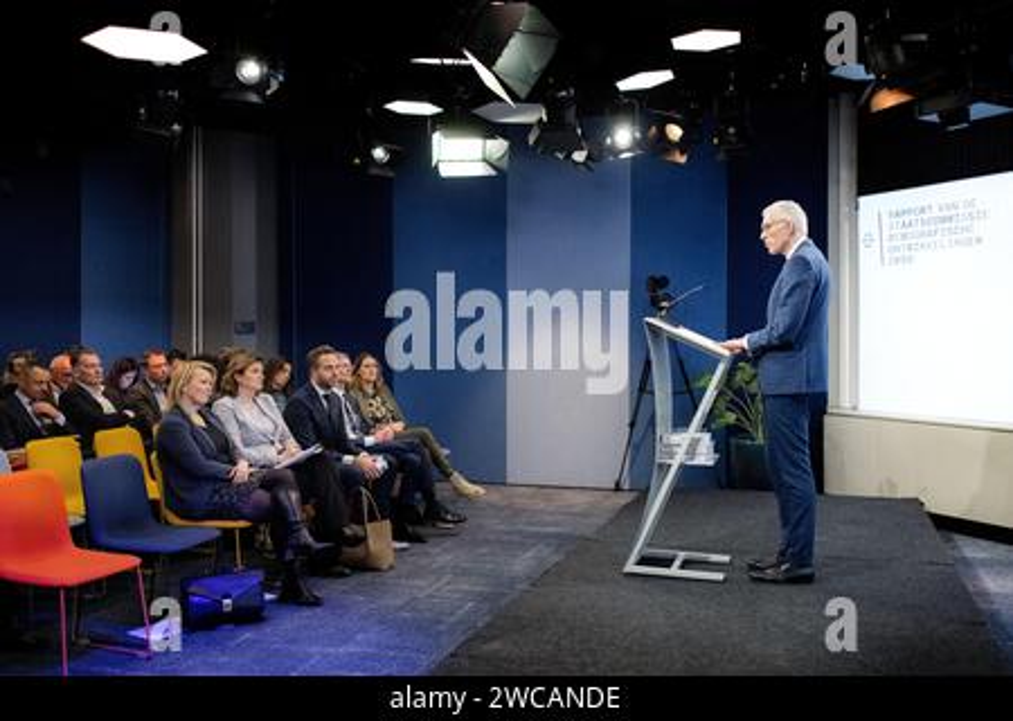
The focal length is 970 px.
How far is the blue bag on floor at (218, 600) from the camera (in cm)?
418.0
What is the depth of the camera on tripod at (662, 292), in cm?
758.2
